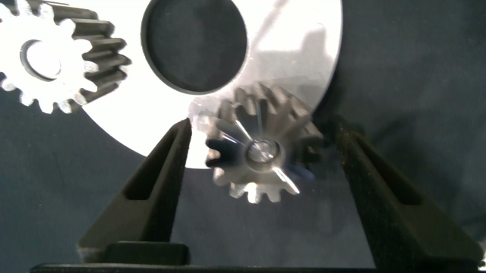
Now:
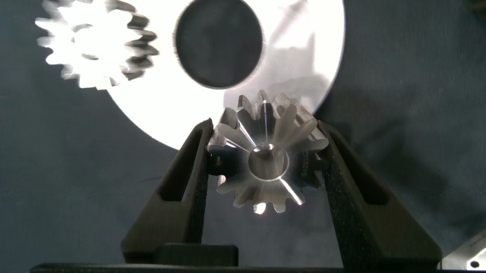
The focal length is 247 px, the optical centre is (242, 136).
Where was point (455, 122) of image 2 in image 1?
[464, 115]
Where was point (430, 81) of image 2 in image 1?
[435, 71]
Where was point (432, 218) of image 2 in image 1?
hidden
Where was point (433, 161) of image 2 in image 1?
[440, 157]
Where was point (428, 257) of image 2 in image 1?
on the gripper
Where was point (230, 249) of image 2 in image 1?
on the gripper
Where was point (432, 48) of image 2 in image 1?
[437, 34]
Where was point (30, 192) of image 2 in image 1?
out of view
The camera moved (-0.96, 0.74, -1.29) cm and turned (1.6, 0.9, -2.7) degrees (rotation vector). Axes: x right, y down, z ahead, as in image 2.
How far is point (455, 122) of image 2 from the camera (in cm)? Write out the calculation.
Match in image 1: (464, 115)
Lens distortion: small
Without the rotation = (464, 115) rotated by (-1.6, -0.9, 2.7) degrees = (457, 132)
Disparity in y = 132 − 122 = 10 px
Pixels from centre = 132 − 136 = -4 px
Depth = (focal length × move down − pixels from centre × move ahead) ÷ disparity = (247 × 0.74 − (-4) × (-1.29)) ÷ 10 = (182.78 − 5.16) ÷ 10 = 177.62 ÷ 10 = 17.8 cm
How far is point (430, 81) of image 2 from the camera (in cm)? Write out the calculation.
Match in image 1: (435, 71)
Lens distortion: small
Without the rotation = (435, 71) rotated by (-1.6, -0.9, 2.7) degrees = (430, 88)
Disparity in y = 88 − 81 = 7 px, too small to triangulate
Estimated depth ≈ 15.9 cm
